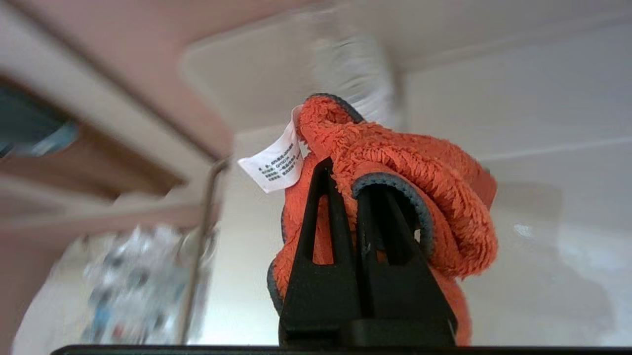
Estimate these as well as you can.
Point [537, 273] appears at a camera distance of 26.9cm.
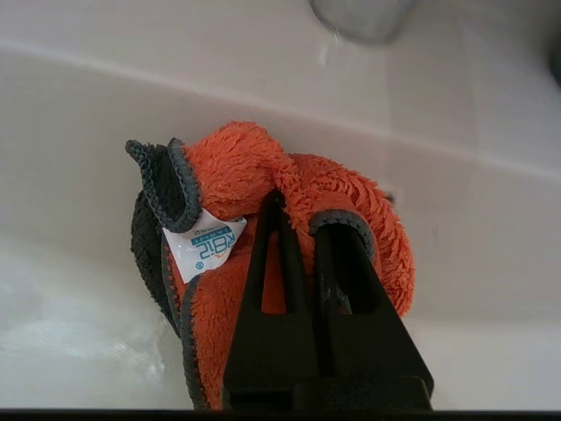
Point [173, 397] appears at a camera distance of 19.6cm.
